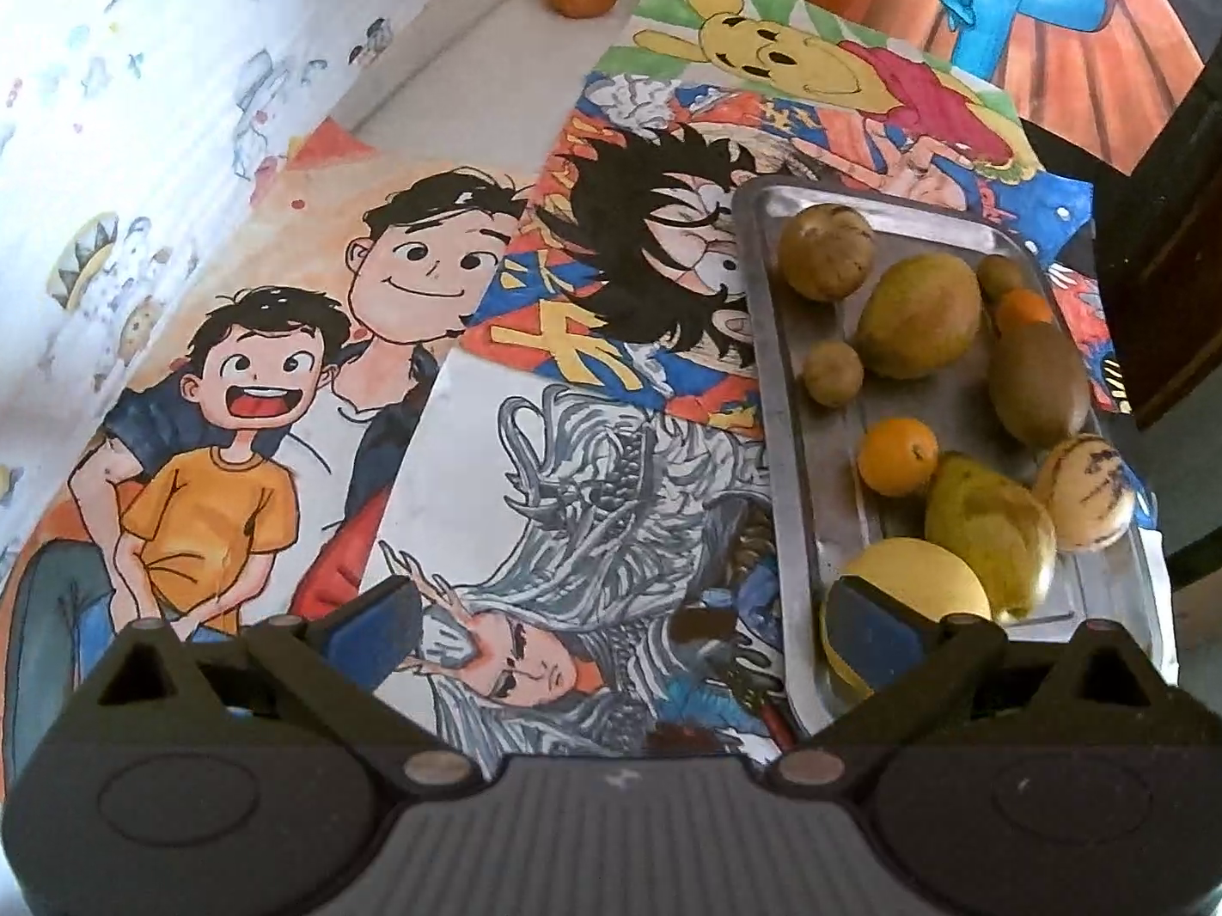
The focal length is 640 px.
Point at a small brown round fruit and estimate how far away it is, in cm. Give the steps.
Position in the image: (831, 372)
Opposite edges: (822, 405), (843, 342)
Size in the image = sqrt((843 - 822)**2 + (405 - 342)**2) = 66 px
Physical size ~ 2.8 cm
Distance = focal length * physical size / size in the image = 640 * 2.8 / 66 = 27.2 cm
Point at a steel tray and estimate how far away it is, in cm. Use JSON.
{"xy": [826, 512], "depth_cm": 23.9}
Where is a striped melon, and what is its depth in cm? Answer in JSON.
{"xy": [1084, 489], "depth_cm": 21.2}
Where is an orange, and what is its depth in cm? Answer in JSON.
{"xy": [898, 454], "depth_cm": 22.5}
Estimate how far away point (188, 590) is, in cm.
18.3
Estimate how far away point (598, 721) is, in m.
0.185
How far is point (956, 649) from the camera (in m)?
0.082
